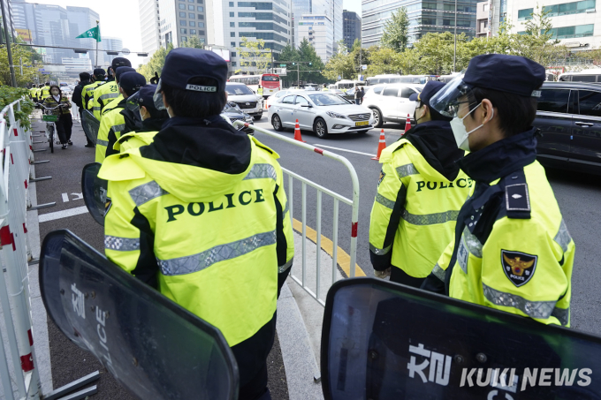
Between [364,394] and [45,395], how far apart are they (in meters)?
2.13

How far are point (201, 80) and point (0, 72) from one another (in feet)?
89.3

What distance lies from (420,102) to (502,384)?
1.94 m

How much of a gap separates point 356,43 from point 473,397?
8446cm

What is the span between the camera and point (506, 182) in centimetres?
128

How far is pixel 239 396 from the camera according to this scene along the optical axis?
179cm

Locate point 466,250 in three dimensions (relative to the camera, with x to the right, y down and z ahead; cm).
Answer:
(54, 16, 141)

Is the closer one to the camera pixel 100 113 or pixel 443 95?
pixel 443 95

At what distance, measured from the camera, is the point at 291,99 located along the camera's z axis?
15953mm

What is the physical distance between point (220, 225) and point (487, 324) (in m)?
0.93

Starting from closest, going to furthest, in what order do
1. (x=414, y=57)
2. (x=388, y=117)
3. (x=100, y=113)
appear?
(x=100, y=113)
(x=388, y=117)
(x=414, y=57)

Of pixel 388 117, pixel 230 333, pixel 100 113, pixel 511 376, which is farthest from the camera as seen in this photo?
pixel 388 117

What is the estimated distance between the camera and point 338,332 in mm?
1225

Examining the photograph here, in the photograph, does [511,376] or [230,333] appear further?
[230,333]

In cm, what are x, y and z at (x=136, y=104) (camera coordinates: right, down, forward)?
(-158, -92, 420)

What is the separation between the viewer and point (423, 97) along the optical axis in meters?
2.63

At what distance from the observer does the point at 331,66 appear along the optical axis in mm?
70562

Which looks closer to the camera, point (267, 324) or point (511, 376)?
point (511, 376)

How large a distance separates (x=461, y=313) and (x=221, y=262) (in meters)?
0.84

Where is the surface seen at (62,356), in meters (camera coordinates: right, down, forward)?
(-1.57, 1.03, 2.88)

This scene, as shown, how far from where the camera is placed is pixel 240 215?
5.38 feet

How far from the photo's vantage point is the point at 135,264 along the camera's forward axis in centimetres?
143

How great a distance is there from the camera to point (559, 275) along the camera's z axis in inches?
46.3
